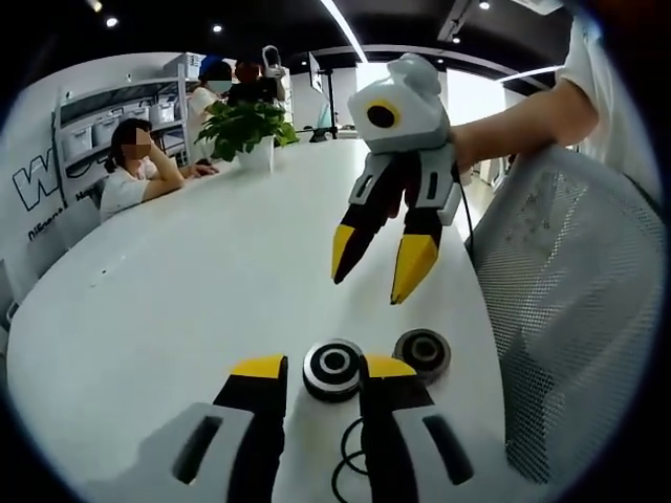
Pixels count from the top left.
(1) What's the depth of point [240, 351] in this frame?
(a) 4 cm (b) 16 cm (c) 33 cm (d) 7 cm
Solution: (b) 16 cm
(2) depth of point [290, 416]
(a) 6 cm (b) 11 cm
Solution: (b) 11 cm
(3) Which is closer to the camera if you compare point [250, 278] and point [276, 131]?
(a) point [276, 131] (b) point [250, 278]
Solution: (b) point [250, 278]
